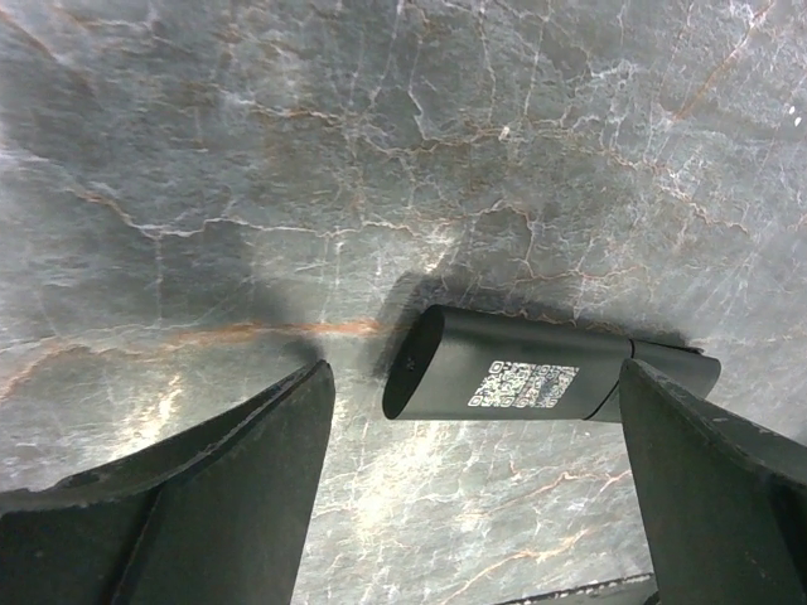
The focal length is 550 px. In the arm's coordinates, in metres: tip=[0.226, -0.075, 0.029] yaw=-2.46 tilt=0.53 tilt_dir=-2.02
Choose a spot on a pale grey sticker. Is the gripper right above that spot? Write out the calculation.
Pale grey sticker: pixel (518, 385)
Where the gripper would land: (461, 354)
Gap right in the image ~ 0.020 m
Gap up in the image ~ -0.023 m
Image right, in the arm's axes = (cos(yaw), sin(yaw)) = (cos(-2.46), sin(-2.46)) = (-0.777, -0.630)
Image up, in the arm's axes = (-sin(yaw), cos(yaw)) = (0.630, -0.777)
Move = gap right * image right + gap up * image up = 0.020 * (-0.777, -0.630) + (-0.023) * (0.630, -0.777) = (-0.030, 0.005) m
Goal = tip + move = (0.226, -0.075) + (-0.030, 0.005) = (0.196, -0.070) m
Distance to move = sqrt((-0.030)**2 + 0.005**2) = 0.030 m
Lined up (within 0.02 m)? 0.030 >= 0.02, so no
